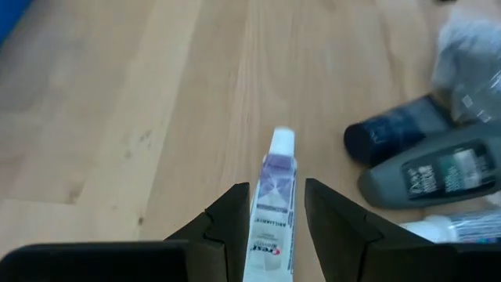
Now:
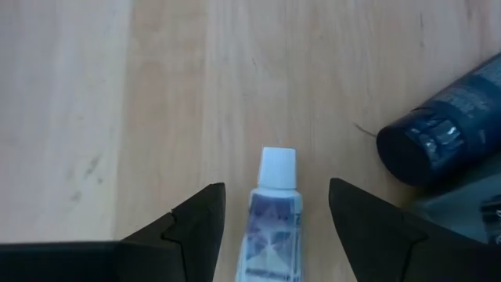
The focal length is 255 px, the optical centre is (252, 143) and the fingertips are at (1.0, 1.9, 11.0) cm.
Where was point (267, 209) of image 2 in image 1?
[275, 163]
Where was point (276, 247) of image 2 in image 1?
[279, 190]
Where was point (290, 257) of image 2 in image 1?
[289, 197]
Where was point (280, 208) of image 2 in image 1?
[284, 163]
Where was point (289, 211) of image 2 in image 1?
[290, 165]
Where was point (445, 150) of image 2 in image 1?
[382, 138]
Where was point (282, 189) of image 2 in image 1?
[285, 153]
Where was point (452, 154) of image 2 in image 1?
[385, 141]
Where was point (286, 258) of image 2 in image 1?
[285, 197]
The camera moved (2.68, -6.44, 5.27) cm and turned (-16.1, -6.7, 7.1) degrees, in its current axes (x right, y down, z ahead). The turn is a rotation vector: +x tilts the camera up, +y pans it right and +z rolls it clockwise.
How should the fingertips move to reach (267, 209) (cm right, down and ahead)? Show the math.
In image 1: (275, 163)
Lens distortion: small
Corrected for the turn = (275, 163) rotated by (16.1, 6.7, -7.1) degrees = (304, 85)
Shift in y = 85 − 209 = -124 px
Pixels from centre = 85 − 143 = -58 px
Depth = (focal length × move down − pixels from centre × move ahead) / shift = (255 × (-6.44) − (-58) × 5.27) / (-124) = (-1642.2 − (-305.66)) / (-124) = -1336.54 / (-124) = 10.8 cm
Right of the camera = (x − centre x) × depth / focal length = (267 − 252) × 10.8 / 255 = 0.6 cm
Down from the camera = (y − centre y) × depth / focal length = (209 − 143) × 10.8 / 255 = 2.8 cm
Offset = (right, down, depth) − fingertips = (0.6, 2.8, 10.8) − (1.0, 1.9, 11.0) = (-0.4, 0.9, -0.2) cm
Between the fingers? yes
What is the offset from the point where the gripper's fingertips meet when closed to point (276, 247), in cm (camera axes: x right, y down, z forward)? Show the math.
In image 1: (279, 190)
Lens distortion: small
Corrected for the turn = (279, 190) rotated by (16.1, 6.7, -7.1) degrees = (311, 112)
Shift in y = 112 − 247 = -135 px
Pixels from centre = 112 − 143 = -31 px
Depth = (focal length × move down − pixels from centre × move ahead) / shift = (255 × (-6.44) − (-31) × 5.27) / (-135) = (-1642.2 − (-163.37)) / (-135) = -1478.83 / (-135) = 11.0 cm
Right of the camera = (x − centre x) × depth / focal length = (276 − 252) × 11.0 / 255 = 1.0 cm
Down from the camera = (y − centre y) × depth / focal length = (247 − 143) × 11.0 / 255 = 4.5 cm
Offset = (right, down, depth) − fingertips = (1.0, 4.5, 11.0) − (1.0, 1.9, 11.0) = (0.0, 2.6, 0.0) cm
Between the fingers? no
